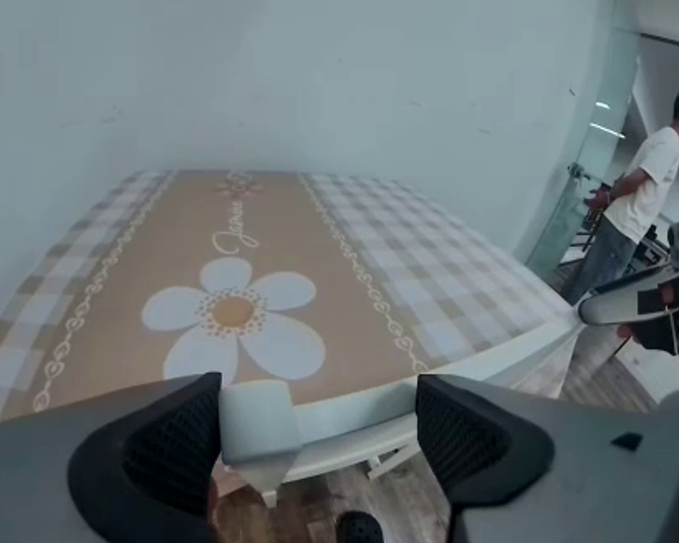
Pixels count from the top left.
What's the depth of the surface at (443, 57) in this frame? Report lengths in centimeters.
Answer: approximately 62.0 cm
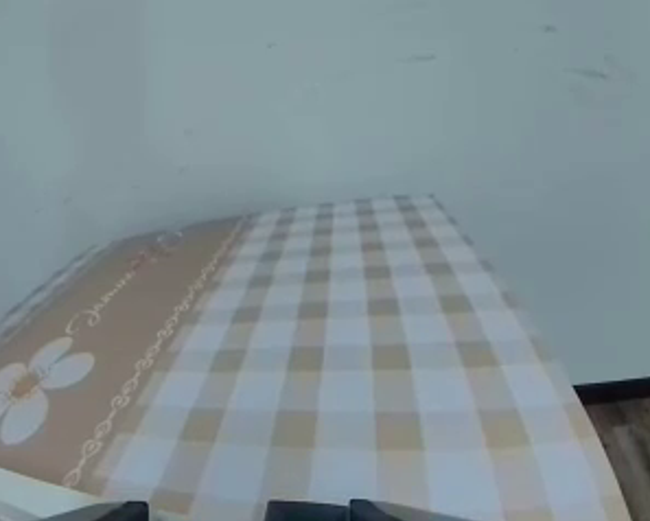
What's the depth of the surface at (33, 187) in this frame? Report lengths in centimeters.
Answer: approximately 70.0 cm
